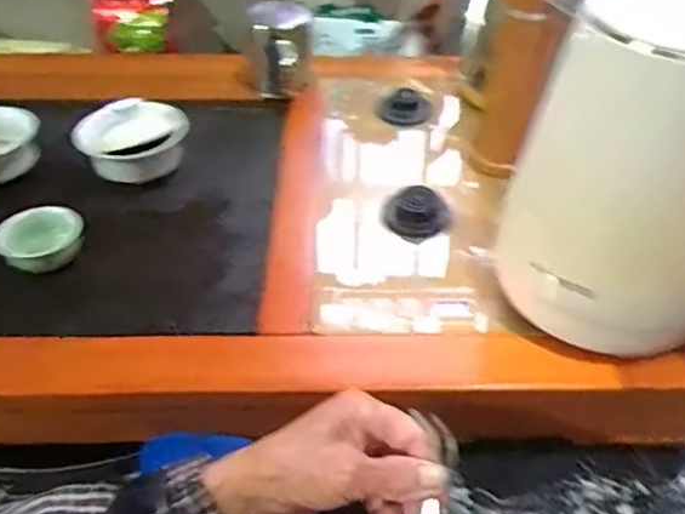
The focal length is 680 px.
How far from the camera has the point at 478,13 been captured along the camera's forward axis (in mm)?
673

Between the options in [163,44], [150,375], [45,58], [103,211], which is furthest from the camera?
[163,44]

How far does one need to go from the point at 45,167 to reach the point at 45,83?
211 millimetres

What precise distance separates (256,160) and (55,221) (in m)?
0.178

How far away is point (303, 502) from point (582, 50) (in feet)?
0.953

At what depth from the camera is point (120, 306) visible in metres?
0.561

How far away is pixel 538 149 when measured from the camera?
0.441 m

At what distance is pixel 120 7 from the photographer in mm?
894

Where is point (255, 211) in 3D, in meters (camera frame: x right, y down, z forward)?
(-0.075, -0.039, 0.594)

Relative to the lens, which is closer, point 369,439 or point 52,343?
point 369,439

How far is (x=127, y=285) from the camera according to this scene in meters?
0.573

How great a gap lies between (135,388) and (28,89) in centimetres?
49.9

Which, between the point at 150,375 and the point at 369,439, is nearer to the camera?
the point at 369,439

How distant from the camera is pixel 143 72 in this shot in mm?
807

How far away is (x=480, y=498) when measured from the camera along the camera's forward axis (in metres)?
0.459

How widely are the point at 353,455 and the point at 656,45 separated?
0.272 m

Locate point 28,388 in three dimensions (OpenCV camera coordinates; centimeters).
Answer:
(-19.8, 8.3, 44.2)

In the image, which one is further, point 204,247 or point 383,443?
point 204,247

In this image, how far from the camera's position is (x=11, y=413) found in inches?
18.13

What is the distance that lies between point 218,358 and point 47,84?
1.657ft

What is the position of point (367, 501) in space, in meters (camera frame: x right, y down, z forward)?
(0.013, 0.123, 0.343)

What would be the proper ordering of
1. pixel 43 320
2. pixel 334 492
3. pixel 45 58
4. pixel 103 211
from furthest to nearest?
pixel 45 58
pixel 103 211
pixel 43 320
pixel 334 492

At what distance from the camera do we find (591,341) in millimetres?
464
